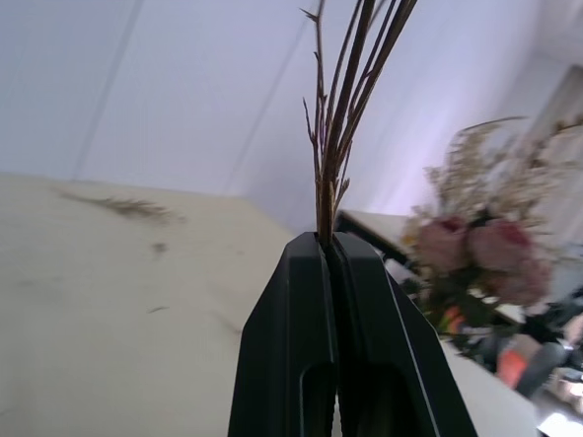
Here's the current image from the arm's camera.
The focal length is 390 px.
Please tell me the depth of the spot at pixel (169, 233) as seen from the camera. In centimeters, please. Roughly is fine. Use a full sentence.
The range from the camera to the spot at pixel (169, 233) is 59 cm.

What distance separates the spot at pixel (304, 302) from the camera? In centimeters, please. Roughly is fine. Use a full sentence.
Measured from the camera, the spot at pixel (304, 302) is 7 cm away.

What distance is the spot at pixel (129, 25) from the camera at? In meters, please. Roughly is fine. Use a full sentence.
The distance from the camera to the spot at pixel (129, 25) is 0.55 m.

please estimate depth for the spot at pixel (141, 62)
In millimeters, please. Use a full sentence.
Measured from the camera, the spot at pixel (141, 62) is 586 mm away.

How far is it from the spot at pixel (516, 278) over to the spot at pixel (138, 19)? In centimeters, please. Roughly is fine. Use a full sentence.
Taking depth into account, the spot at pixel (516, 278) and the spot at pixel (138, 19) are 57 cm apart.

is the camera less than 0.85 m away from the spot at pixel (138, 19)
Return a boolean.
true

